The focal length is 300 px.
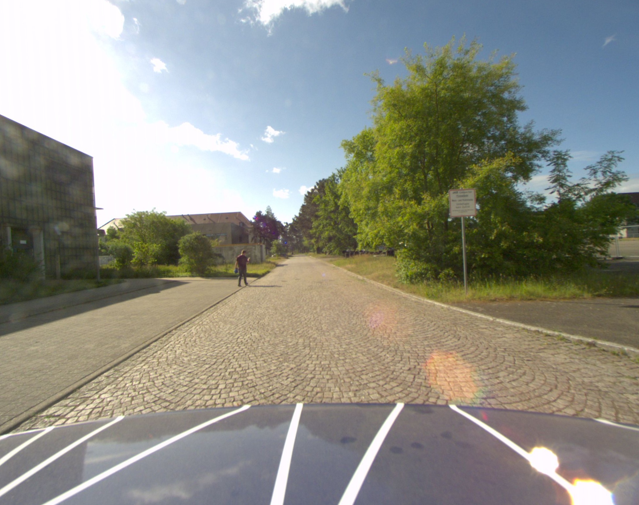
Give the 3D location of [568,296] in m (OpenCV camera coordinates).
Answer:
(6.29, 1.12, 8.02)

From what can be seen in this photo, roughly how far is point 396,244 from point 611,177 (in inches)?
254

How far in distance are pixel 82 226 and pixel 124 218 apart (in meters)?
9.87

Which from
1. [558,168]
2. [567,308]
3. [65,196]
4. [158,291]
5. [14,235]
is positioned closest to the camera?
[567,308]

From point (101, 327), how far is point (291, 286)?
819 cm

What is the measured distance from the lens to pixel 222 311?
8.84 meters

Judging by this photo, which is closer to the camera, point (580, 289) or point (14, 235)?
point (580, 289)

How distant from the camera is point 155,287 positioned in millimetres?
14749

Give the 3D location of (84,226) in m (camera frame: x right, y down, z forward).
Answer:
(-19.22, -2.12, 23.08)

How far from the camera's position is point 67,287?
1397 centimetres

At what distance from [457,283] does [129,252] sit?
23.6m

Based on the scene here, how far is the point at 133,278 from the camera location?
1931cm

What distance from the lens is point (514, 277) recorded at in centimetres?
955

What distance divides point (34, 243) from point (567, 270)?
91.0ft

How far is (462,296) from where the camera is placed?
878 centimetres

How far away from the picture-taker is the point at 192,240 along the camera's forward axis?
20.3 metres

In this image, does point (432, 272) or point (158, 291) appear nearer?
point (432, 272)

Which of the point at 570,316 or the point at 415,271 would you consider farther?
the point at 415,271

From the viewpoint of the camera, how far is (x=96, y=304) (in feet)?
33.0

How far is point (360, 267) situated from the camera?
70.4ft

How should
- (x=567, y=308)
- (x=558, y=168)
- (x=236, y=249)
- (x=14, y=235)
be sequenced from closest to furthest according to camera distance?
(x=567, y=308) < (x=558, y=168) < (x=14, y=235) < (x=236, y=249)

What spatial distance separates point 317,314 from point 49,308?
914 centimetres

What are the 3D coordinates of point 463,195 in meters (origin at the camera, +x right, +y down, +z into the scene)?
(3.86, -1.54, 8.38)
